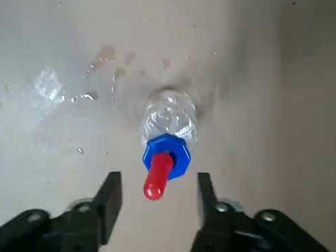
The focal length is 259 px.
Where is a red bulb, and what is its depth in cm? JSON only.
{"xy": [155, 177], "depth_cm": 16.4}
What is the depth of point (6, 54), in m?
0.283
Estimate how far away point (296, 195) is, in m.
0.320
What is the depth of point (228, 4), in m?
0.263
